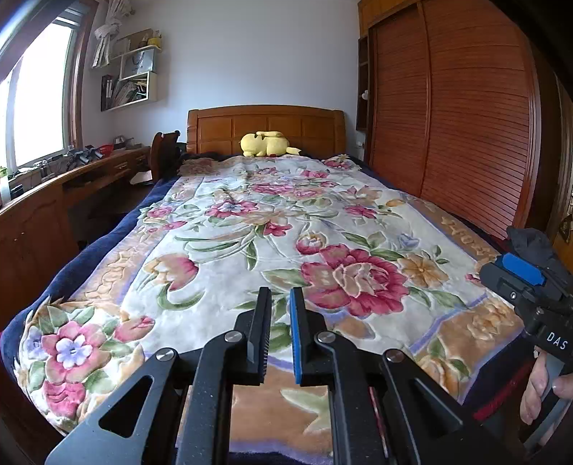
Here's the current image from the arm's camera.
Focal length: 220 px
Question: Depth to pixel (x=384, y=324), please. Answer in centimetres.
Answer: approx. 37 cm

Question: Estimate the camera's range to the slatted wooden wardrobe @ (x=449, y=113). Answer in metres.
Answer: approx. 0.80 m

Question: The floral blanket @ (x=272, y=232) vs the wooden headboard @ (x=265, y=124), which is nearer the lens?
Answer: the floral blanket

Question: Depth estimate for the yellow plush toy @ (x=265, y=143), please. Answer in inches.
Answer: approx. 64 in

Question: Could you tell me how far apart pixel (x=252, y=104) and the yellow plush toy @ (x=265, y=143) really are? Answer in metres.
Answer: approx. 0.50 m

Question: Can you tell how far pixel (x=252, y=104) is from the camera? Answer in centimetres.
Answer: approx. 174 cm

